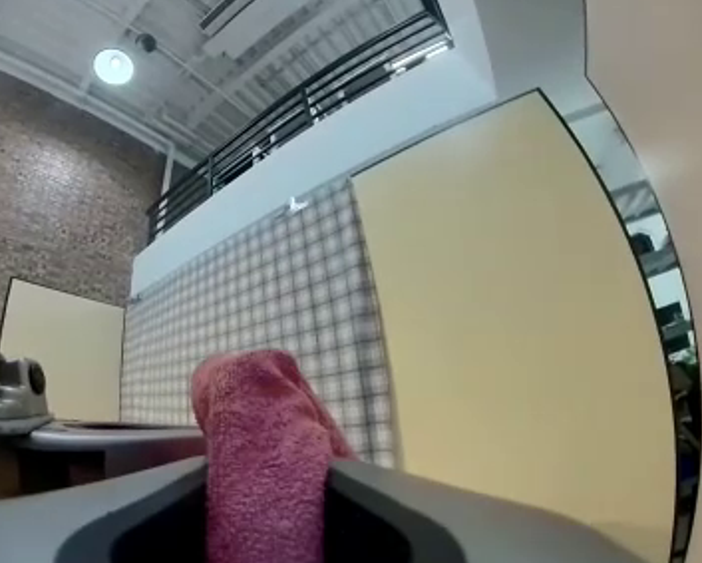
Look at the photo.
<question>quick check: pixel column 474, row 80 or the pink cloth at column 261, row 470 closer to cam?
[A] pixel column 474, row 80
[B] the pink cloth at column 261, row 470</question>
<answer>B</answer>
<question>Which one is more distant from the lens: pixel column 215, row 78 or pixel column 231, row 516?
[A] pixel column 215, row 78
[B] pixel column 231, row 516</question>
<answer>A</answer>
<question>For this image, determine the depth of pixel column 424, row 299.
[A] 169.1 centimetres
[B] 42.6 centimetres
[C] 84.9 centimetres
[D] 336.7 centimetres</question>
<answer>C</answer>
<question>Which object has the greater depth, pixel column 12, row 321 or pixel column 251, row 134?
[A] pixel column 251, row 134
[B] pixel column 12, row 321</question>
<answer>A</answer>
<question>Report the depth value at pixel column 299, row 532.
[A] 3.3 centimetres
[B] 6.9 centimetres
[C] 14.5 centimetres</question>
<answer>B</answer>
